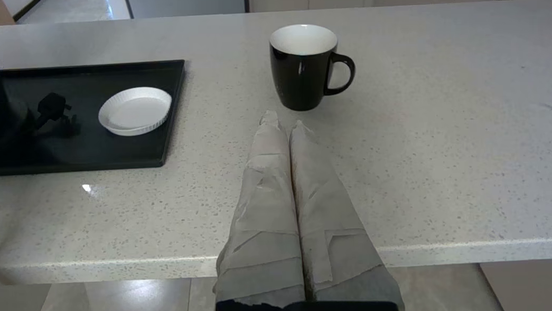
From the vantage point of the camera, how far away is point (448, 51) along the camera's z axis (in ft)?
2.004

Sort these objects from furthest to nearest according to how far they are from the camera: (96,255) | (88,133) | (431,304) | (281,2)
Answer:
(281,2) > (431,304) > (88,133) > (96,255)

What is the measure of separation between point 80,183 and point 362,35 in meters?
0.539

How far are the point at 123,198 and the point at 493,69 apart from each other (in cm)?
59.3

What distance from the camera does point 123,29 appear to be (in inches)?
26.07

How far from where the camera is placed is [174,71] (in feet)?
1.814

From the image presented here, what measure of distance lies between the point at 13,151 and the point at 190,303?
82.6 centimetres

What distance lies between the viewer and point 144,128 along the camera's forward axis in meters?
0.440

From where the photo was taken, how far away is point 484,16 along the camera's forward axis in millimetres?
716

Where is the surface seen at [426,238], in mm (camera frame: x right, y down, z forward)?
(149, 83, 346)

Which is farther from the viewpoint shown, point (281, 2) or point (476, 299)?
point (281, 2)

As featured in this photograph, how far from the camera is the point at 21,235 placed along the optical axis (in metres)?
0.337

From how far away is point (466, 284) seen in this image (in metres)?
1.144

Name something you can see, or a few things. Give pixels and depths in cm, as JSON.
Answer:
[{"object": "mug", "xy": [307, 70], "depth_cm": 43.5}, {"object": "black plug", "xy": [53, 106], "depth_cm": 44.4}]

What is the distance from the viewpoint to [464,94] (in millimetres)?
516

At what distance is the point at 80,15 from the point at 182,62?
9.615ft

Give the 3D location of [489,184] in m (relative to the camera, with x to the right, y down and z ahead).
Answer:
(0.243, 0.033, 0.397)

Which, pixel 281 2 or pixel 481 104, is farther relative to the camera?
pixel 281 2
